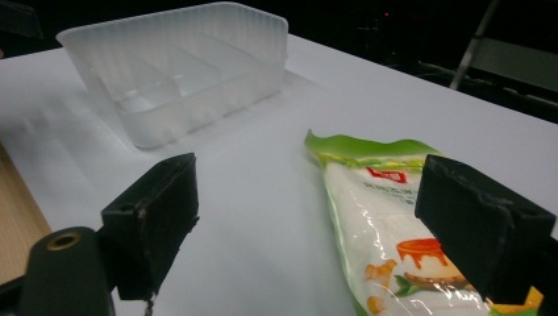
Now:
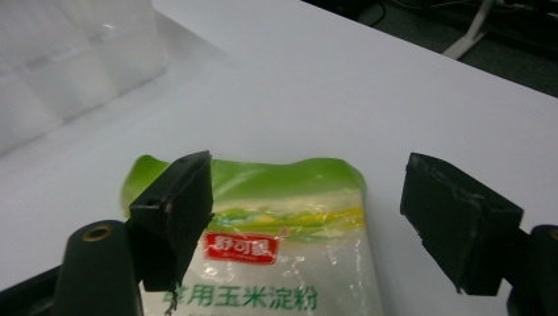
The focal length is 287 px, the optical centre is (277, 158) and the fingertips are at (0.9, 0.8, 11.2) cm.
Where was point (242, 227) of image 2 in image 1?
[380, 167]
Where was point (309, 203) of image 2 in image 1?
[415, 157]
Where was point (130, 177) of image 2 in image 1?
[306, 141]
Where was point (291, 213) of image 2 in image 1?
[407, 161]
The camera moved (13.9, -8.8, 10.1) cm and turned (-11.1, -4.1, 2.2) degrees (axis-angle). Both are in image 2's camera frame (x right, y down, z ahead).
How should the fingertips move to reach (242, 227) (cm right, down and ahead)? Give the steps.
In image 1: (380, 167)
Lens distortion: small
With the camera's turn undone = (380, 167) rotated by (11.1, 4.1, -2.2) degrees = (405, 106)
Disparity in x = 405 - 242 = 163 px
Pixels from centre = 405 - 277 = 128 px
Depth = (focal length * move right - pixels from centre * move ahead) / disparity = (287 * 13.9 - 128 * 10.1) / 163 = (3989.3 - 1292.8) / 163 = 2696.5 / 163 = 16.5 cm
Right of the camera = (x - centre x) * depth / focal length = (242 - 277) * 16.5 / 287 = -2.0 cm
Down from the camera = (y - centre y) * depth / focal length = (227 - 158) * 16.5 / 287 = 4.0 cm
From the fingertips = (right, down, depth) - fingertips = (-2.0, 4.0, 16.5) - (0.9, 0.8, 11.2) = (-2.9, 3.2, 5.3) cm
Between the fingers? no
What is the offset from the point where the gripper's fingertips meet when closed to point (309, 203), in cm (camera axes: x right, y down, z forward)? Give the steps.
In image 1: (415, 157)
Lens distortion: small
With the camera's turn undone = (415, 157) rotated by (11.1, 4.1, -2.2) degrees = (443, 93)
Disparity in x = 443 - 309 = 134 px
Pixels from centre = 443 - 277 = 166 px
Depth = (focal length * move right - pixels from centre * move ahead) / disparity = (287 * 13.9 - 166 * 10.1) / 134 = (3989.3 - 1676.6) / 134 = 2312.7 / 134 = 17.3 cm
Right of the camera = (x - centre x) * depth / focal length = (309 - 277) * 17.3 / 287 = 1.9 cm
Down from the camera = (y - centre y) * depth / focal length = (203 - 158) * 17.3 / 287 = 2.7 cm
From the fingertips = (right, down, depth) - fingertips = (1.9, 2.7, 17.3) - (0.9, 0.8, 11.2) = (1.0, 1.9, 6.1) cm
Between the fingers? no
